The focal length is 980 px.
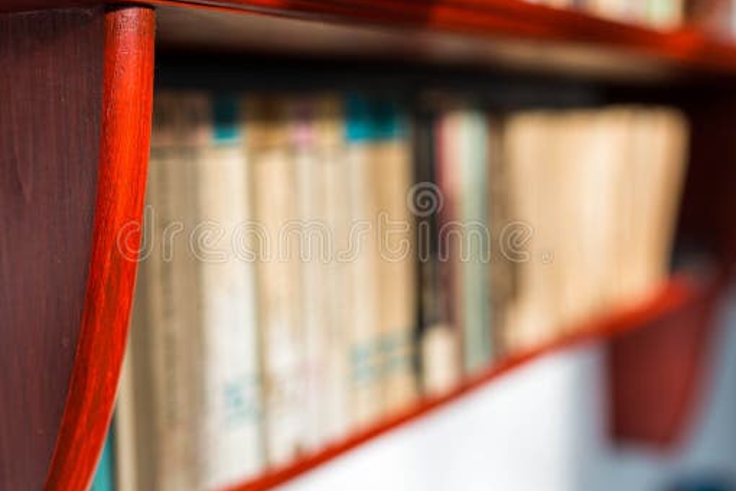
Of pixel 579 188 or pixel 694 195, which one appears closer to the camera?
pixel 579 188

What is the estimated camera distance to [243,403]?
0.64 meters

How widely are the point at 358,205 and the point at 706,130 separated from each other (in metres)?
0.82

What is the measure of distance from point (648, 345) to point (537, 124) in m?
0.63

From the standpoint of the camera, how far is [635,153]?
1115mm

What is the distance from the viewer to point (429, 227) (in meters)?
0.80

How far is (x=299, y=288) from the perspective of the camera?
68 cm

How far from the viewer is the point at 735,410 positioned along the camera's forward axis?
201cm

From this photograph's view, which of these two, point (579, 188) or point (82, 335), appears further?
point (579, 188)

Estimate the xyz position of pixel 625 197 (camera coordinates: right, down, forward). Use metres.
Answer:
(0.29, -0.05, 1.12)

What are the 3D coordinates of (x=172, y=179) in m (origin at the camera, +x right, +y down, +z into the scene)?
(-0.11, -0.04, 0.57)

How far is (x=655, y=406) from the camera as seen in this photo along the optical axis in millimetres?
1467

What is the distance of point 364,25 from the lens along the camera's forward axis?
56 centimetres

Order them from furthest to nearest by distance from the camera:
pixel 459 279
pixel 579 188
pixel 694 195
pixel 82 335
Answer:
pixel 694 195
pixel 579 188
pixel 459 279
pixel 82 335

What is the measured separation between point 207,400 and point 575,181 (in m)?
0.54

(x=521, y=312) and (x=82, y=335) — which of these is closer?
(x=82, y=335)

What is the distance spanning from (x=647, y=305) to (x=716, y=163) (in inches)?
12.2

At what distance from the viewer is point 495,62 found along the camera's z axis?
91 cm

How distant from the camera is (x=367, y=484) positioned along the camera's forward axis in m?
1.11

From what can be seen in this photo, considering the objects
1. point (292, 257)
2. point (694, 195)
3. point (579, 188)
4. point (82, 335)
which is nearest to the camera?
point (82, 335)

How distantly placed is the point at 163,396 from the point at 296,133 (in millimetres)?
197

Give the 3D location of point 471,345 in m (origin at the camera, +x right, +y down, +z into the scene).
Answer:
(0.09, 0.09, 0.86)

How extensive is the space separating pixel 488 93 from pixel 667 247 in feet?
1.31
